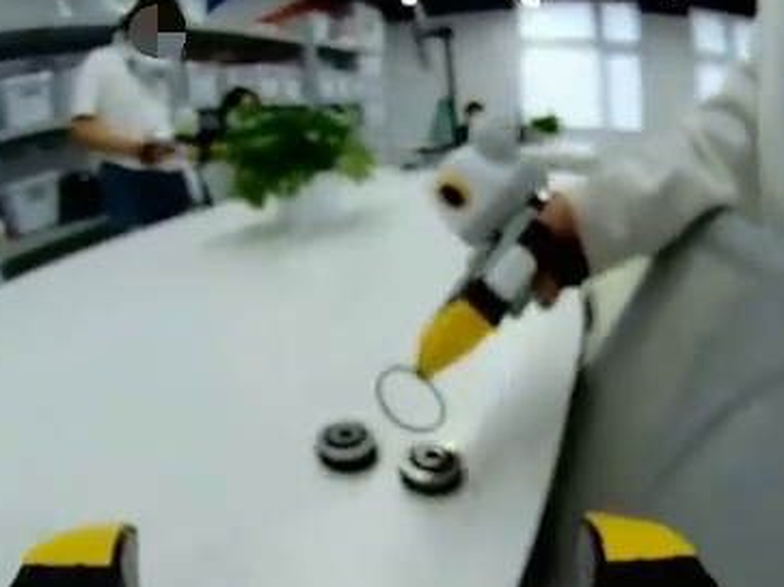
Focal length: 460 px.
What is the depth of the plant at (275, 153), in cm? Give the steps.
Actual size ≈ 27.7 cm
Edges: (230, 165), (358, 133)
Size in the image = √((358 − 230)² + (165 − 133)²) = 132 px
Depth = focal length × actual size ÷ size in the image = 460 × 27.7 ÷ 132 = 96.5 cm
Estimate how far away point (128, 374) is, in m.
0.460
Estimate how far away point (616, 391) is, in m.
0.305
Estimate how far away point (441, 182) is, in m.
0.319
